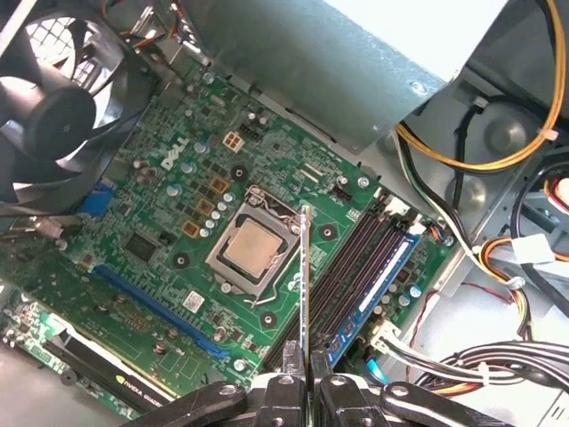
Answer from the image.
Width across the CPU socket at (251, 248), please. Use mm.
47 millimetres
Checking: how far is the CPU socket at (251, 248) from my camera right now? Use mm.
247 millimetres
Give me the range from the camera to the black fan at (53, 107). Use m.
0.141 metres
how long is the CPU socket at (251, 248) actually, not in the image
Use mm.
67 millimetres
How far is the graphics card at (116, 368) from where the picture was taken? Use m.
0.183 metres
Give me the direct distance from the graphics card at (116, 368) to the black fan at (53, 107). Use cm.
13.1 centimetres
